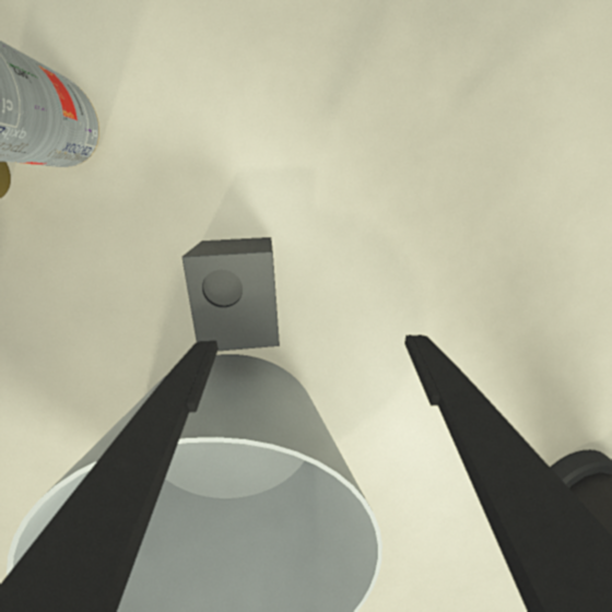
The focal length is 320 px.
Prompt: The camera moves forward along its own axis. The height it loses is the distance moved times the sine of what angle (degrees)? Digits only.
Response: 69

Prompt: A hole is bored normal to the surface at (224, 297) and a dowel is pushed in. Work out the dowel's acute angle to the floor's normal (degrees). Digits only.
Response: 0

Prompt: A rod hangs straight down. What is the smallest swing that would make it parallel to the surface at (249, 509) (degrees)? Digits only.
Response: 10

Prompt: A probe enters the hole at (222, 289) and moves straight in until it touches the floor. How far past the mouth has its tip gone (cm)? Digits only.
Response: 0.5

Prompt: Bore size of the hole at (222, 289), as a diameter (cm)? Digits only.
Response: 2.3

